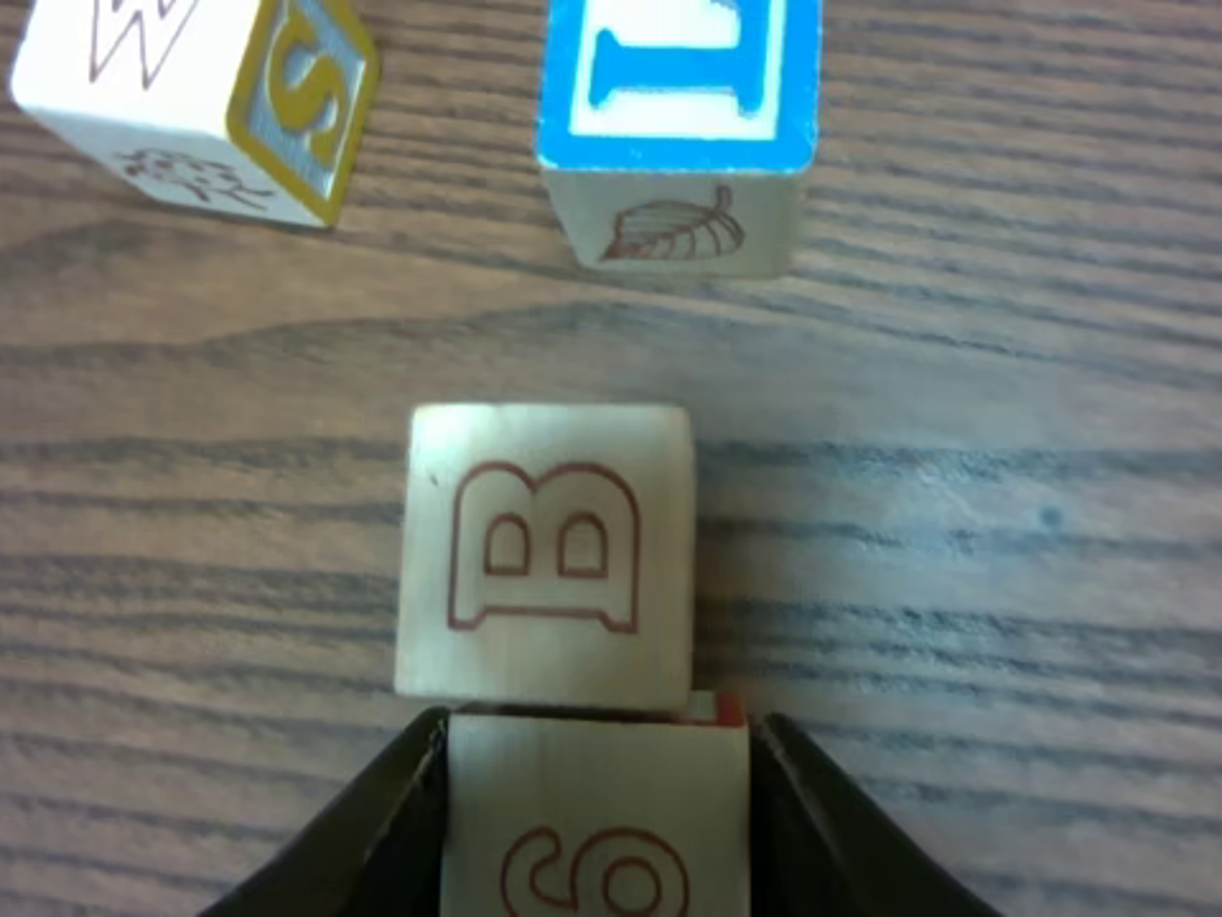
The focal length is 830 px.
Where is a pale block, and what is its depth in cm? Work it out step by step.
Position in the image: (548, 497)
Endpoints: (541, 704), (558, 407)
Span in pixels = sqrt((558 - 541)^2 + (704 - 407)^2) = 297 px
Actual span: about 3.0 cm
Distance from the camera = focal length * actual span / span in pixels = 830 * 3.0 / 297 = 8.4 cm
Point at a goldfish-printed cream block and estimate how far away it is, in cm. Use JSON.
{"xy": [210, 92], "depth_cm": 9.8}
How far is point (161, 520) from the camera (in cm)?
12.1
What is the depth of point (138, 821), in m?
0.114
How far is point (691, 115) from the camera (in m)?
0.087
